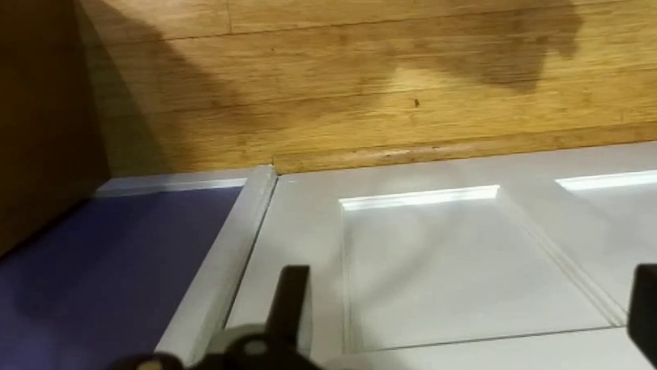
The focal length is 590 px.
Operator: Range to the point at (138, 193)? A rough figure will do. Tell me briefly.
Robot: 123 cm from the camera.
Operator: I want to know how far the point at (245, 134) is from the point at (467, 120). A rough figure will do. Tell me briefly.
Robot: Looks like 47 cm.
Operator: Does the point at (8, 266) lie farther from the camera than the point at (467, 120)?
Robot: no
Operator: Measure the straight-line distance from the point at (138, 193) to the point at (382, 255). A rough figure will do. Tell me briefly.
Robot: Straight line: 63 cm.
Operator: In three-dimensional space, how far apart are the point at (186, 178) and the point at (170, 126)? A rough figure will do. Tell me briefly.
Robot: About 11 cm apart.
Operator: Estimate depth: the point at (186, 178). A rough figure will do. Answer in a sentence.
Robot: It's 126 cm away.
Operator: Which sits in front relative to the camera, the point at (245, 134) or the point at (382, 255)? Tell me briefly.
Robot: Looks like the point at (382, 255).
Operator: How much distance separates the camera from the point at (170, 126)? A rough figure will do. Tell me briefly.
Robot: Depth: 127 cm.
